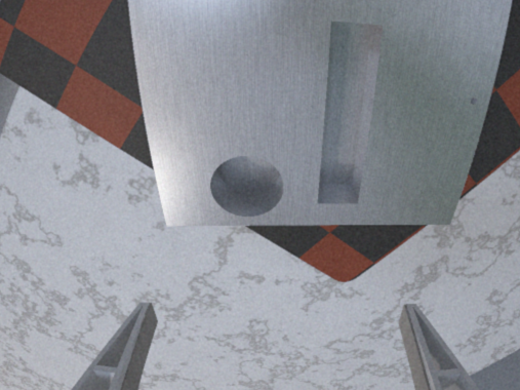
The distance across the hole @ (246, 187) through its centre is 4.6 centimeters.
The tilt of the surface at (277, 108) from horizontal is 0°.
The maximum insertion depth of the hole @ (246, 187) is 2.8 centimeters.
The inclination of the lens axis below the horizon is 55°.
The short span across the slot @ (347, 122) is 2.7 centimeters.
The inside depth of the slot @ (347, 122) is 2.3 centimeters.
